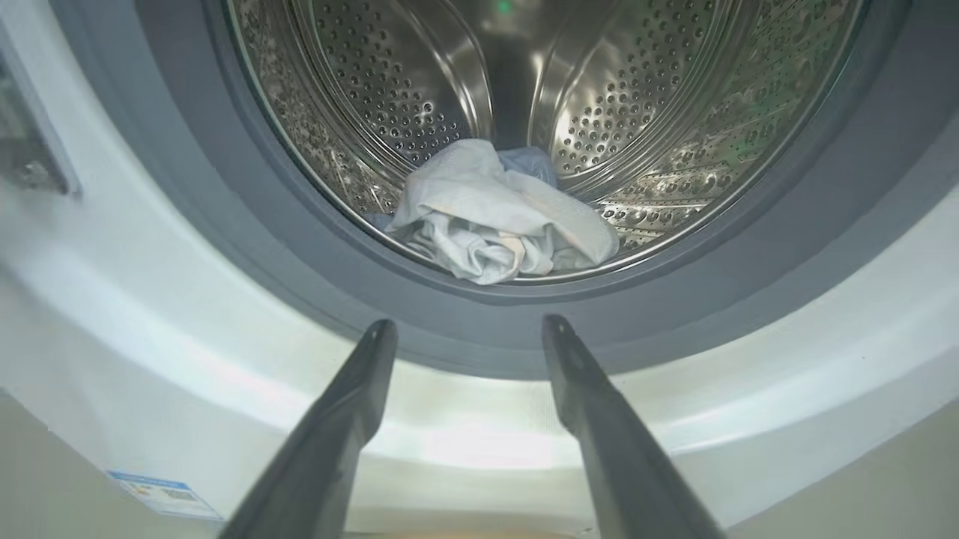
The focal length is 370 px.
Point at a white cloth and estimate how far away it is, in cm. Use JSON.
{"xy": [494, 225], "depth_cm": 25.3}
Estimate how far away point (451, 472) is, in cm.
24.9
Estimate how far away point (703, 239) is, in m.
0.222
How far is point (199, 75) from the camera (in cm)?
13.7
